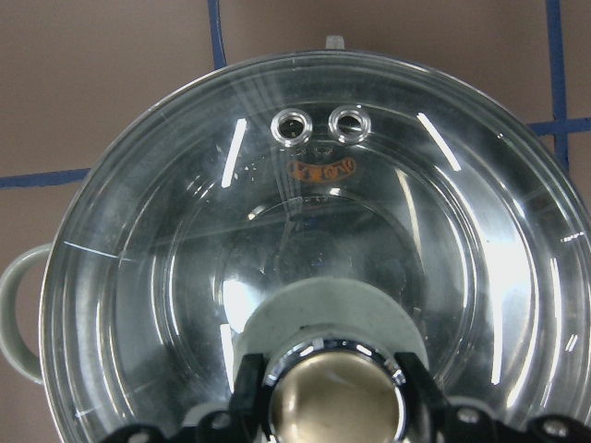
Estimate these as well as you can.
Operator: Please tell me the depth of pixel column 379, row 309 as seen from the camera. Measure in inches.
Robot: 6.0 inches from the camera.
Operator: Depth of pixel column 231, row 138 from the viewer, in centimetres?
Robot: I'd say 21.1 centimetres.
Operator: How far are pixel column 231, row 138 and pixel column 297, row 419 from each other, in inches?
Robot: roughly 5.3 inches
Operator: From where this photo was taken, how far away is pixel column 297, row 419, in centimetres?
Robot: Maybe 12.7 centimetres.
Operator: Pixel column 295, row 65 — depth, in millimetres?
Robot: 185 millimetres, roughly.
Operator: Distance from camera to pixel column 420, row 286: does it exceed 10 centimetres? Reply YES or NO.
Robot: YES.
